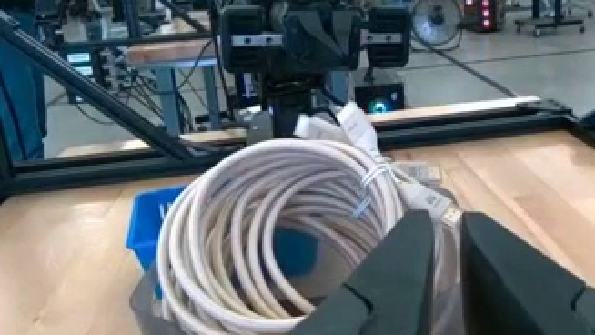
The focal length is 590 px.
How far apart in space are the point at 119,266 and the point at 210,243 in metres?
0.242

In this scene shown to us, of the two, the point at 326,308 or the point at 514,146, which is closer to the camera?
the point at 326,308

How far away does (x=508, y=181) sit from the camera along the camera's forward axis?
62.5 centimetres

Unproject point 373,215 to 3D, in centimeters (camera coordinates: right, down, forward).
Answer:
(4.5, 2.8, 34.7)

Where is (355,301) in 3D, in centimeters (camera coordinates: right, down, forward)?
(0.7, 1.6, 7.2)

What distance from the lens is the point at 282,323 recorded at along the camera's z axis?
1.003ft

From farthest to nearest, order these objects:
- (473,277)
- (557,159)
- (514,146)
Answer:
1. (514,146)
2. (557,159)
3. (473,277)

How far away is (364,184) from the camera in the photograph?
352 mm

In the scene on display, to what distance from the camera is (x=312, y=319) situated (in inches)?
2.70

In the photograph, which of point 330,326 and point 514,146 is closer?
point 330,326

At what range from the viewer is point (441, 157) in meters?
0.720

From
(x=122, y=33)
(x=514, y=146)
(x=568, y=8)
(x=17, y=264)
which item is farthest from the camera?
(x=568, y=8)

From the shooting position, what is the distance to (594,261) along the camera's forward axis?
0.452 metres

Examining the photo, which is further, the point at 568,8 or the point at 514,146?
the point at 568,8

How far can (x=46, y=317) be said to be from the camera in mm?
497

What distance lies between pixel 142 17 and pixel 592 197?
2081 mm

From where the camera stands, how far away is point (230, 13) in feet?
1.816

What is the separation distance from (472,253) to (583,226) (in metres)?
0.474

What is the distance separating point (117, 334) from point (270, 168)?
18.8cm

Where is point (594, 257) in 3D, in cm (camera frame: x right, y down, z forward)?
(24.1, 7.4, 45.5)

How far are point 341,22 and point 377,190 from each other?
0.251 metres

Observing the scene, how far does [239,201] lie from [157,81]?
1737mm

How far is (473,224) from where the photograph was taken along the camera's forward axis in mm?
97
